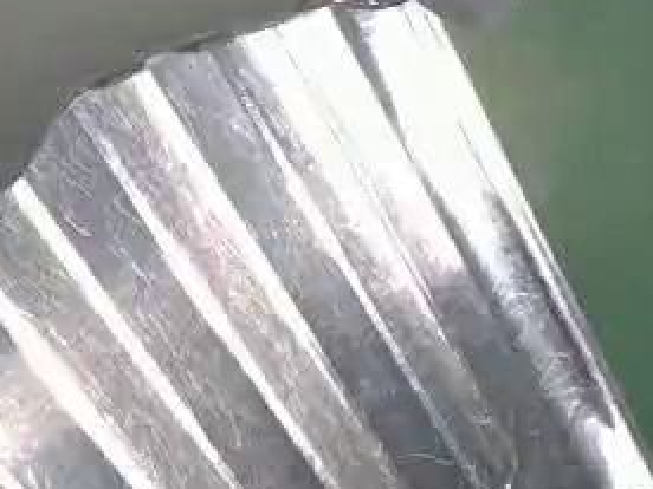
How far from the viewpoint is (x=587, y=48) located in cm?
45.7

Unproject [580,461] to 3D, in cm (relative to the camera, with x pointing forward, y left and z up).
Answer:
(34.9, -9.0, -7.7)

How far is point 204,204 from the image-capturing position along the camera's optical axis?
0.904 ft

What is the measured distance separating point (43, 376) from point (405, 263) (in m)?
0.115

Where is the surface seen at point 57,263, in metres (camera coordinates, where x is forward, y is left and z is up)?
(0.250, 0.061, -0.004)

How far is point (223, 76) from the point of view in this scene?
0.281 m

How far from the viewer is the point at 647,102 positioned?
48.6cm

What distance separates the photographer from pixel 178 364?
267mm

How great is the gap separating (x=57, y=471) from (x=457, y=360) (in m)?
0.130

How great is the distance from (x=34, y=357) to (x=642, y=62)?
13.66 inches

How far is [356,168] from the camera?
0.306 m

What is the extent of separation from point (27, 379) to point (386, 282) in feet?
0.359

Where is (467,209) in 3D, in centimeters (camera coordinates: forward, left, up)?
(32.7, -4.6, 1.1)

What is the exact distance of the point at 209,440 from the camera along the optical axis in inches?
10.65

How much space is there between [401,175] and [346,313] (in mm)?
47

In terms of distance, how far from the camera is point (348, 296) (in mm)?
302

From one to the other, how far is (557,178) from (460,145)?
12.6cm

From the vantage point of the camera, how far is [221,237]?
0.910 feet
